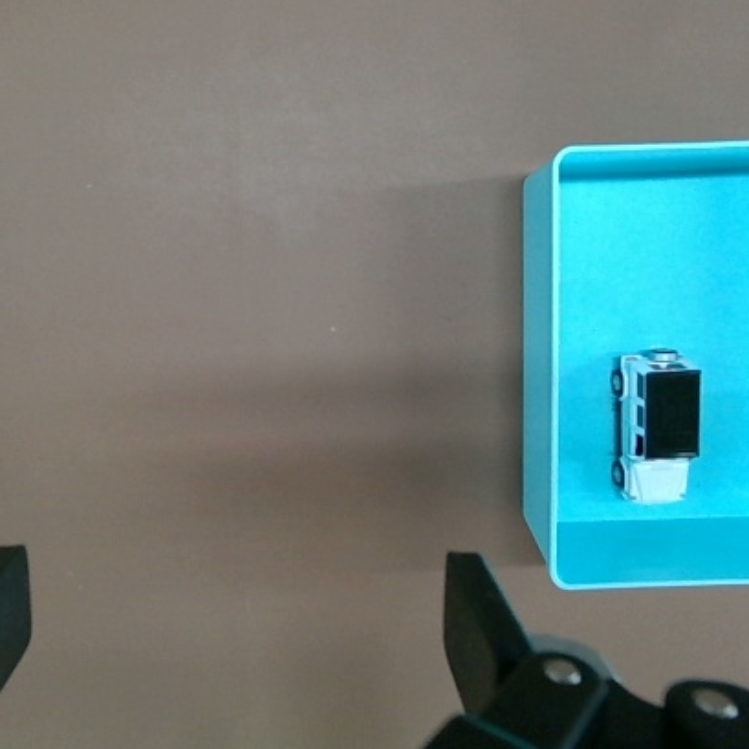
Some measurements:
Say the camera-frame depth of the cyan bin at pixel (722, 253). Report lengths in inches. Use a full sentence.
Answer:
The z-distance from the camera to the cyan bin at pixel (722, 253) is 23 in.
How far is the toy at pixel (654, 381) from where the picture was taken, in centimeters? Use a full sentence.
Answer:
From where the picture was taken, the toy at pixel (654, 381) is about 55 cm away.
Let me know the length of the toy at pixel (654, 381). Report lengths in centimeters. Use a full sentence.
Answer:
Measured end to end, the toy at pixel (654, 381) is approximately 13 cm.
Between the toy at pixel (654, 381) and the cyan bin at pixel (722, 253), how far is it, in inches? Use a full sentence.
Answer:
The real-world distance between the cyan bin at pixel (722, 253) and the toy at pixel (654, 381) is approximately 5 in.
